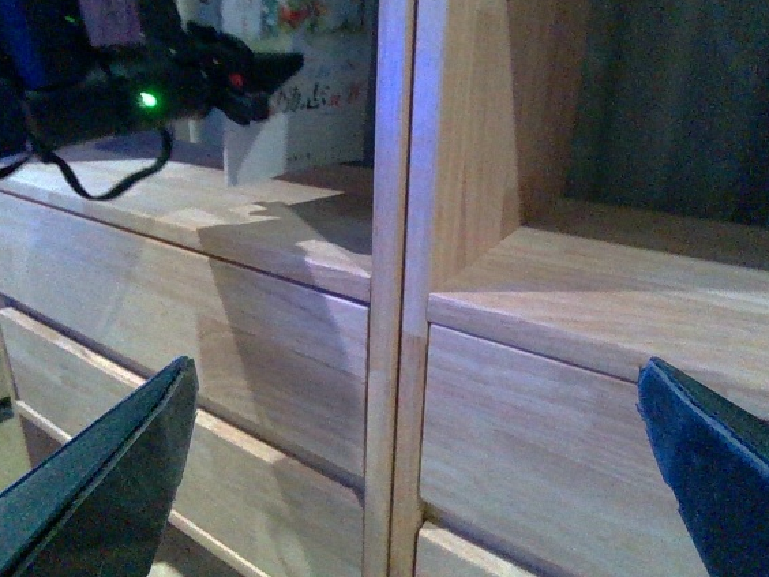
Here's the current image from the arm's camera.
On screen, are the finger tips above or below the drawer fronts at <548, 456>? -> above
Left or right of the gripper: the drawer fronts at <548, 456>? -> right
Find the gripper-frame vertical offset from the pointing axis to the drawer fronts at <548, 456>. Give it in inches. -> down by 7.7 in
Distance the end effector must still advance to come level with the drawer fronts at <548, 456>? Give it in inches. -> around 5.7 in
